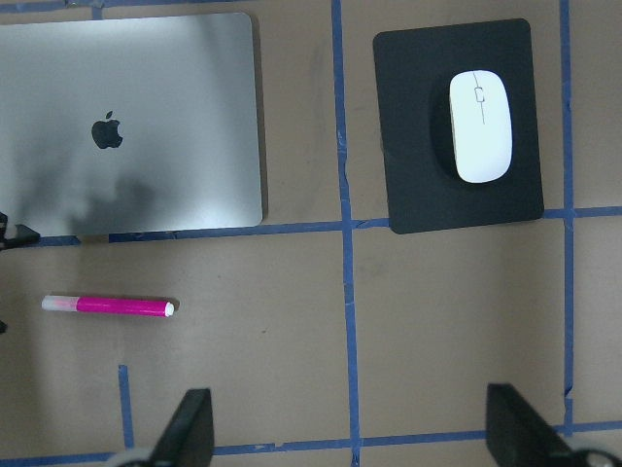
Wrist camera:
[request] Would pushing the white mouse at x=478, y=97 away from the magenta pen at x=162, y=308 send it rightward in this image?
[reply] yes
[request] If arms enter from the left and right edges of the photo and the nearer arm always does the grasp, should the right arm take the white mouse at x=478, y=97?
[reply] yes
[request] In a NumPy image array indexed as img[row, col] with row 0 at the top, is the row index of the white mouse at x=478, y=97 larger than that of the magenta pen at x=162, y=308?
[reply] no
